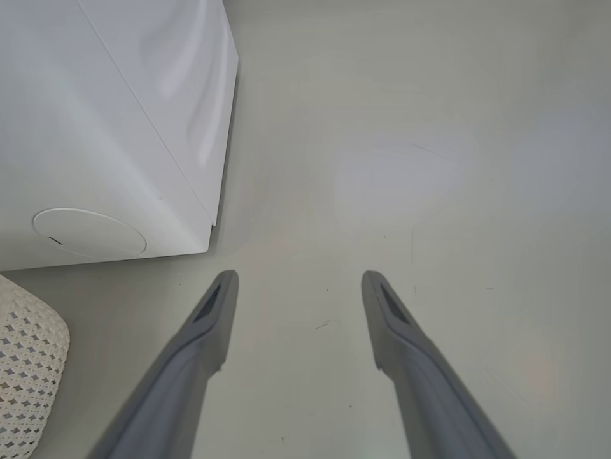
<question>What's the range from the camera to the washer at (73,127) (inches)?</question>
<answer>Looks like 7.6 inches.</answer>
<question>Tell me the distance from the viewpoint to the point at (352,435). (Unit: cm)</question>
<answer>Around 26.6 centimetres.</answer>
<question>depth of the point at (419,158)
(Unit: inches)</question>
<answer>Around 16.4 inches.</answer>
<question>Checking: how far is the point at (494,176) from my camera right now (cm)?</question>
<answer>Roughly 38.7 centimetres.</answer>
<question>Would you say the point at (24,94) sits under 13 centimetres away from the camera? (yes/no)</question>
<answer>no</answer>
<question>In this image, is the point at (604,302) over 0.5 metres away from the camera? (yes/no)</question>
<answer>no</answer>
